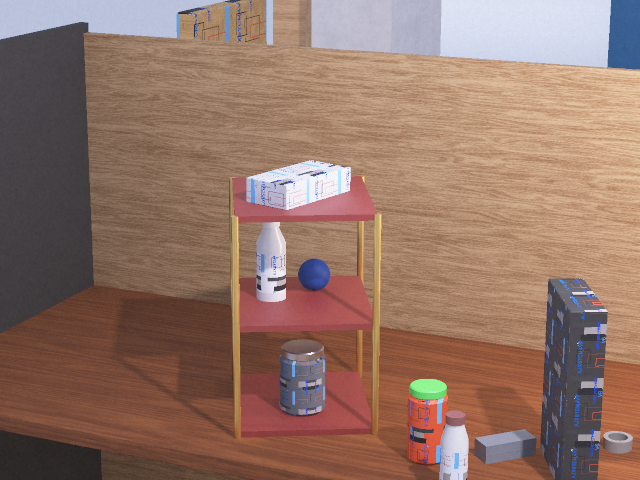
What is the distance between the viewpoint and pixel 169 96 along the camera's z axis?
303.7 centimetres

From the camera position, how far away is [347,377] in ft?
8.768

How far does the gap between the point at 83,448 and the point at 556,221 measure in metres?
1.217

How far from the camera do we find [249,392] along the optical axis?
2600mm

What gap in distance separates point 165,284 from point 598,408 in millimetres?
1233

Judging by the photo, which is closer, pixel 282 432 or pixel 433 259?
pixel 282 432

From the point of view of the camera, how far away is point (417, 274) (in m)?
2.911

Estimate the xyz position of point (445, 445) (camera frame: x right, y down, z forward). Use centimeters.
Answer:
(18.9, 31.0, 219.1)

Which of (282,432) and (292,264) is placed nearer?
(282,432)

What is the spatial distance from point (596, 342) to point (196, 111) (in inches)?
45.69

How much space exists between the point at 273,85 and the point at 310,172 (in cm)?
53.5

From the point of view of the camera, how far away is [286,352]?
2.472m

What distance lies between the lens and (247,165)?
3004 millimetres

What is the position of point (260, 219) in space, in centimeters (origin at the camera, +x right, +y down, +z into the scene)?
(-9.6, -3.3, 233.4)

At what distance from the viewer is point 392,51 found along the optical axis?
466.1 cm

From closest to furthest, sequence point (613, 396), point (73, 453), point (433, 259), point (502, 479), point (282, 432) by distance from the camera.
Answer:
point (502, 479) < point (282, 432) < point (613, 396) < point (433, 259) < point (73, 453)

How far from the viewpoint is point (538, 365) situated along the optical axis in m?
2.765

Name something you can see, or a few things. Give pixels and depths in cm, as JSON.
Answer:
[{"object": "bottle", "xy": [454, 447], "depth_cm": 218.5}, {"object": "ball", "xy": [314, 274], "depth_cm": 253.2}]
